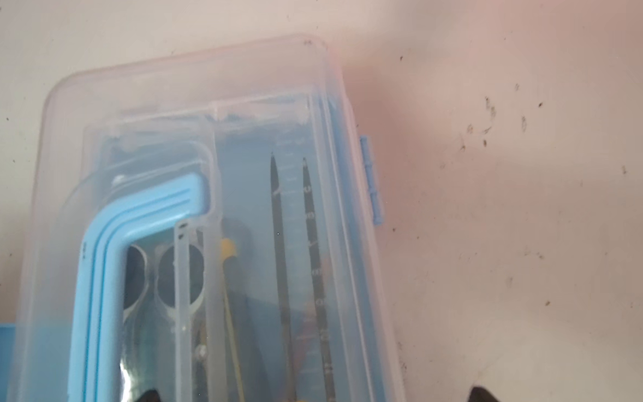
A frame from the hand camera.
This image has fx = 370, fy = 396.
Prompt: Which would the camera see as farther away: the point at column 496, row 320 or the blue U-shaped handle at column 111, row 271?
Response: point at column 496, row 320

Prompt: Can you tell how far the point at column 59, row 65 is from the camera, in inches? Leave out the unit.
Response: 12.9

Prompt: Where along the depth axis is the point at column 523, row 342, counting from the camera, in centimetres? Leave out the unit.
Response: 24.0

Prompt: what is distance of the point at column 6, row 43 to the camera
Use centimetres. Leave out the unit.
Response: 34.0

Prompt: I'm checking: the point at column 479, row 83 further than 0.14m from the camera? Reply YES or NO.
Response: YES.

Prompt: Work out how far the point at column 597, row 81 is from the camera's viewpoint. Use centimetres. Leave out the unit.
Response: 29.7

